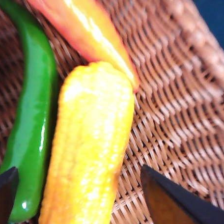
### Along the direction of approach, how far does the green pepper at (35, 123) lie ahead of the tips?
2.4 cm

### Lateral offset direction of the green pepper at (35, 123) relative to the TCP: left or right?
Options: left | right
left

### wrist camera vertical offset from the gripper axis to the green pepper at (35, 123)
up 1.9 cm

